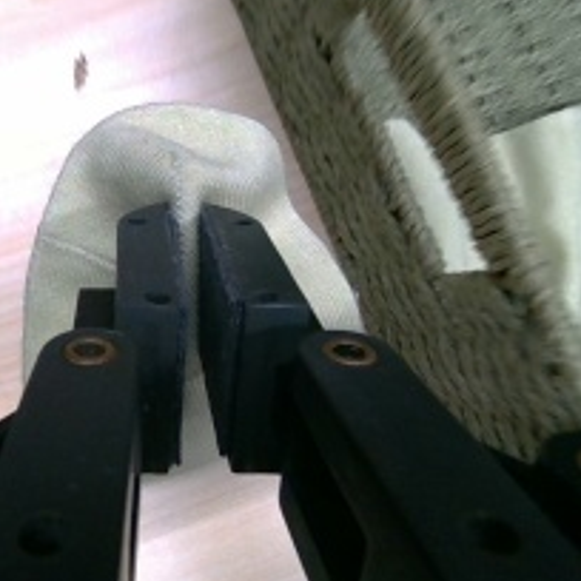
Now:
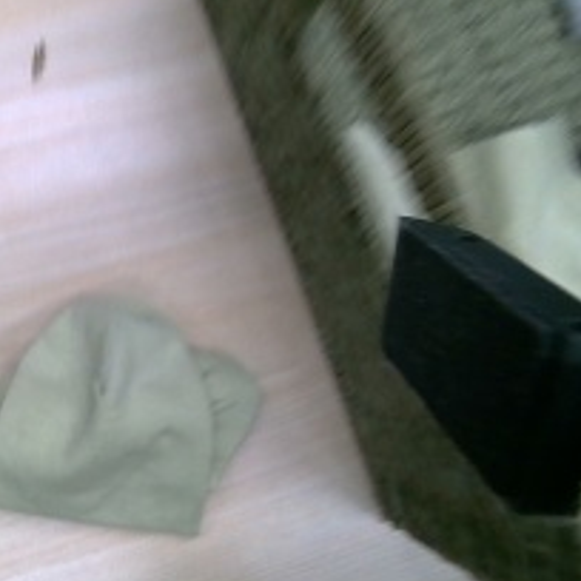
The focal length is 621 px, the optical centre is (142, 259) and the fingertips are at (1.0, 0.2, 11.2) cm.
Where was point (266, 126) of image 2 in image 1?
[305, 125]
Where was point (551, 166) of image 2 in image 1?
out of view
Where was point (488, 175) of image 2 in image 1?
[527, 160]
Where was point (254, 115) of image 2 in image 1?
[292, 113]
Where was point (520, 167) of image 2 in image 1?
[559, 152]
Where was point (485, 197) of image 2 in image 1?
[525, 183]
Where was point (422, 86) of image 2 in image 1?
[458, 73]
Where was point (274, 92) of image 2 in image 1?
[314, 93]
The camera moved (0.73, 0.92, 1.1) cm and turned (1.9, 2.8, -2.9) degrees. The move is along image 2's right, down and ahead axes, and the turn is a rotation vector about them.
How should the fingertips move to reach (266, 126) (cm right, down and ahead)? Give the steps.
Match in image 1: (305, 125)
Lens distortion: small
Corrected for the turn = (305, 125) rotated by (-1.9, -2.8, 2.9) degrees = (278, 155)
Parallax in y = 155 - 126 = 29 px
Pixels from centre = 155 - 259 = -104 px
Depth = (focal length * move down - pixels from centre * move ahead) / parallax = (621 * 0.92 - (-104) * 1.1) / 29 = (571.32 - (-114.4)) / 29 = 685.72 / 29 = 23.6 cm
Right of the camera = (x - centre x) * depth / focal length = (266 - 142) * 23.6 / 621 = 4.7 cm
Down from the camera = (y - centre y) * depth / focal length = (126 - 259) * 23.6 / 621 = -5.1 cm
From the fingertips = (right, down, depth) - fingertips = (4.7, -5.1, 23.6) - (1.0, 0.2, 11.2) = (3.7, -5.3, 12.4) cm
Would closing now pinch that exact spot? no
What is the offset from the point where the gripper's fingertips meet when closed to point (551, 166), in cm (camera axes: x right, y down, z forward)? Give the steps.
Match in image 1: out of view, so can't triangulate
Depth by eye: about 23.8 cm
Right of the camera = (x - centre x) * depth / focal length = (551 - 142) * 23.8 / 621 = 15.7 cm
Down from the camera = (y - centre y) * depth / focal length = (166 - 259) * 23.8 / 621 = -3.6 cm
From the fingertips = (right, down, depth) - fingertips = (15.7, -3.6, 23.8) - (1.0, 0.2, 11.2) = (14.7, -3.8, 12.6) cm
Would closing now pinch that exact spot? no
